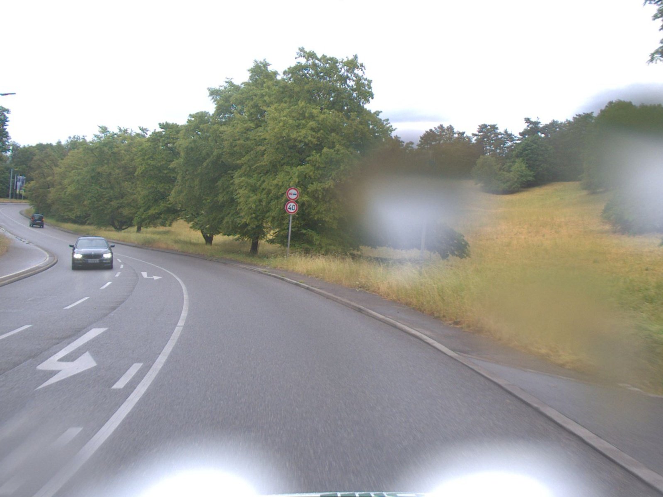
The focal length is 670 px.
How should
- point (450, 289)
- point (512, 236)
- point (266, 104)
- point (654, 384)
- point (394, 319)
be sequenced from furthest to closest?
point (512, 236)
point (266, 104)
point (450, 289)
point (394, 319)
point (654, 384)

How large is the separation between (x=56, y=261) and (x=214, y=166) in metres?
12.5

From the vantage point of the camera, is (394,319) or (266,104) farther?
(266,104)

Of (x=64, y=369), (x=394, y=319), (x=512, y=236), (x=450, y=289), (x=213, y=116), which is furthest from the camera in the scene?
(x=512, y=236)

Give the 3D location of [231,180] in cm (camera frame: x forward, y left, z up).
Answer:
(4464, 663, 432)

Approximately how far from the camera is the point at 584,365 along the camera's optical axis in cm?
864

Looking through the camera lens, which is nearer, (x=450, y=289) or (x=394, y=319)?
(x=394, y=319)

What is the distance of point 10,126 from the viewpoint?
62.8m

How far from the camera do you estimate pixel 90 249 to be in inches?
1272

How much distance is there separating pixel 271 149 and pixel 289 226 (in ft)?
14.1

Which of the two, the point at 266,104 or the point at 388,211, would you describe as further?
the point at 266,104

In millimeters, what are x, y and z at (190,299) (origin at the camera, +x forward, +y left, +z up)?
(17684, 3712, -1282)

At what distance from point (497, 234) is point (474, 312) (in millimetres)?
54954

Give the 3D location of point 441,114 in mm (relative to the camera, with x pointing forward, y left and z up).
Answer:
(16318, -2689, 3119)

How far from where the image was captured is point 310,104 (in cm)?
4062

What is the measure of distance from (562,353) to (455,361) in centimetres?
179

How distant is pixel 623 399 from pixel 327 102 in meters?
33.1

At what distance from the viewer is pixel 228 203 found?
146 feet

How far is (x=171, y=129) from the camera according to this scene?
59.9m

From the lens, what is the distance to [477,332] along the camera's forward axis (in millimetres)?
11780

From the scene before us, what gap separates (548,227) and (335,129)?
3609cm

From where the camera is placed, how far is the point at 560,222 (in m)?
70.4

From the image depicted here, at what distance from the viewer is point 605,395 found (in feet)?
22.7
